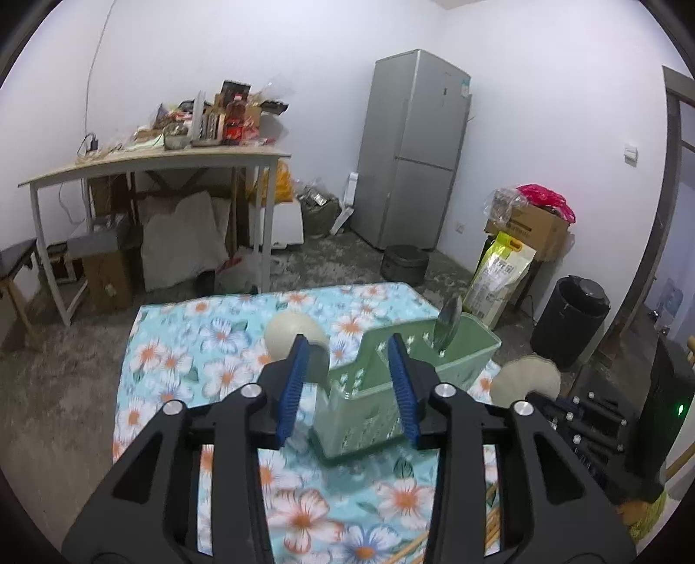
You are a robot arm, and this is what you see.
Of the spot at pixel (441,296) and the spot at pixel (269,180), the camera is farther from the spot at pixel (441,296).
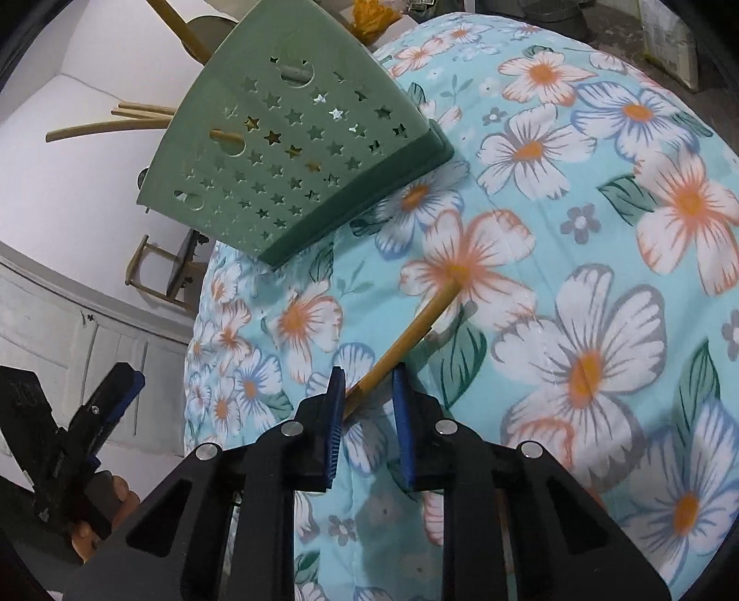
Of the spot at pixel (135,308) and the spot at pixel (424,439), the camera is farther from the spot at pixel (135,308).
